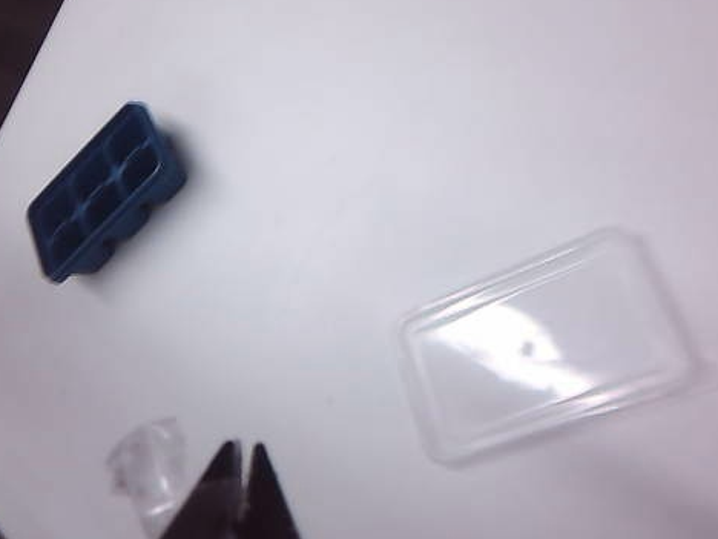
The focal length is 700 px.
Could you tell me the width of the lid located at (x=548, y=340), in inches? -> The lid located at (x=548, y=340): about 2.6 in.
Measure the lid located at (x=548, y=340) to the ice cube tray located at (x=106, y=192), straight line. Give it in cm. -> I get 27.8 cm.
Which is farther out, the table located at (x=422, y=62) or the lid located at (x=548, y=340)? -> The table is deeper.
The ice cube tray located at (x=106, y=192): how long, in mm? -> I'd say 118 mm.
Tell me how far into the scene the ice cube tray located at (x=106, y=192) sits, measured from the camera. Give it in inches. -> I'd estimate 17.3 in.
